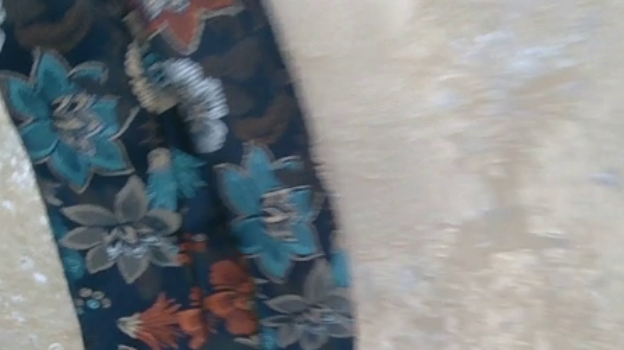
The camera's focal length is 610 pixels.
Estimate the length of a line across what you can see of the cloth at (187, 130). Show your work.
Physical span ≈ 7.5 cm
Edges: (41, 187), (294, 90)
Apparent span = √((294 - 41)² + (187 - 90)²) = 271 px
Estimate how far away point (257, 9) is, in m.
0.158
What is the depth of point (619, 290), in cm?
23.2
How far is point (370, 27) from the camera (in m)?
0.170
